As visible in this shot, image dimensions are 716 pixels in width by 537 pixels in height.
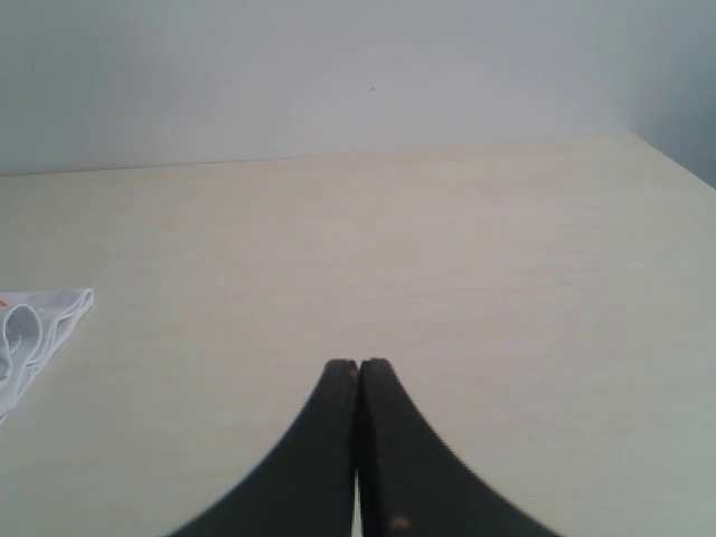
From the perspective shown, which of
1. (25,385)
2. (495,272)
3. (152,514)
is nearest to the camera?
(152,514)

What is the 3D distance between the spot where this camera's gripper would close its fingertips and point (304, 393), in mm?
245

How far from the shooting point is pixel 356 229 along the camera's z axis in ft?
1.721

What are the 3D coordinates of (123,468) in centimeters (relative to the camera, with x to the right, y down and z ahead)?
(-13.1, 12.4, 31.2)

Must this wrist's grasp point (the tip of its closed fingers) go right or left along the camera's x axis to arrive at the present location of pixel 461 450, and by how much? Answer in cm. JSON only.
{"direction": "right", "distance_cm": 6.1}

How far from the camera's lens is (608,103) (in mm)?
664

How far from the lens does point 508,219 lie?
1.757 feet

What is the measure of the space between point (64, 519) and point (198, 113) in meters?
0.446

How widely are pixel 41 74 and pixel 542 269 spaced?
53.9 centimetres

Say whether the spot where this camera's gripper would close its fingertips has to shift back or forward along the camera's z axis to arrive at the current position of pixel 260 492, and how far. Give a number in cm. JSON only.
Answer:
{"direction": "back", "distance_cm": 5.1}

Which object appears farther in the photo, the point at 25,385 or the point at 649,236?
the point at 649,236

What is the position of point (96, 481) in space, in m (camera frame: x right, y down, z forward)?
(-0.142, 0.129, 0.305)

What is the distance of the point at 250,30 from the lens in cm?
57.5

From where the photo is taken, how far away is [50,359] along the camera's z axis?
0.384 meters

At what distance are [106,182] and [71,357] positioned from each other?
11.28 inches

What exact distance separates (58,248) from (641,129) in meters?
0.668

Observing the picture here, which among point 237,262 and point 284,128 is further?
point 284,128

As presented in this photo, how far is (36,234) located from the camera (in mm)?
524

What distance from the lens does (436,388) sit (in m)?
0.357

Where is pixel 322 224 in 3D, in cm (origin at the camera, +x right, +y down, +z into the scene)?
(-3.3, -2.2, 53.4)

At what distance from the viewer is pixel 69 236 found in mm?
522

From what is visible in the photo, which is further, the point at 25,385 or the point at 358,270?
the point at 358,270

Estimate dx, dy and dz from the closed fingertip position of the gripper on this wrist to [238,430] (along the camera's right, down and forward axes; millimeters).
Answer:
(-70, 78, 212)

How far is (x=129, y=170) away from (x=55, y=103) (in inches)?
3.94

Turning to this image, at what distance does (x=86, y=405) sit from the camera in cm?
35.0

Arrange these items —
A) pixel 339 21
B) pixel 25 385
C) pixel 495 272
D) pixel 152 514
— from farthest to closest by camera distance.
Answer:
pixel 339 21 > pixel 495 272 > pixel 25 385 > pixel 152 514

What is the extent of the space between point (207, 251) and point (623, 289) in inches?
13.85
